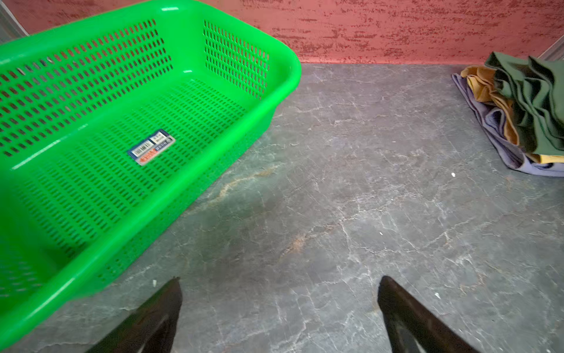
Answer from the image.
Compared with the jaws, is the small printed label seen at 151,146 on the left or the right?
left

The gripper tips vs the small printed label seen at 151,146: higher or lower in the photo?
lower

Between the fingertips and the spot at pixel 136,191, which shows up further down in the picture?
the fingertips

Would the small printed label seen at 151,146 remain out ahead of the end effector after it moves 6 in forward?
yes

